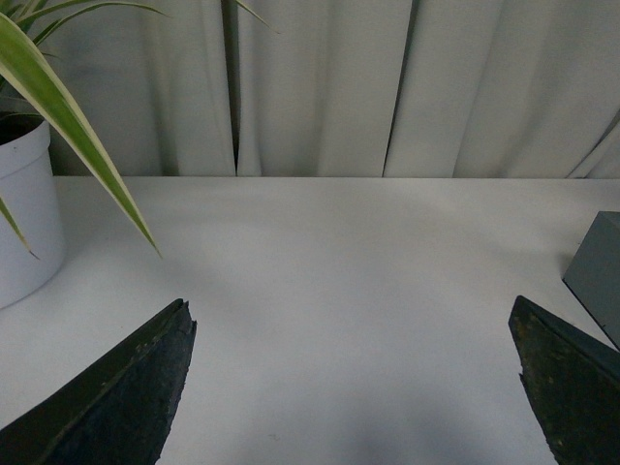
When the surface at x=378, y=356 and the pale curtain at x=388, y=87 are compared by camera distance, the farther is the pale curtain at x=388, y=87.
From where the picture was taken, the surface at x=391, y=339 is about 315 mm away.
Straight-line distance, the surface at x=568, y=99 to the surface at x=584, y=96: 19 mm.
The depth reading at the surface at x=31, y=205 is 305 mm.
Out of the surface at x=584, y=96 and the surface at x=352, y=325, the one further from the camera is the surface at x=584, y=96.
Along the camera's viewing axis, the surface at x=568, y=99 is 495 mm out.
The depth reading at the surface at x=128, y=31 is 420 mm.
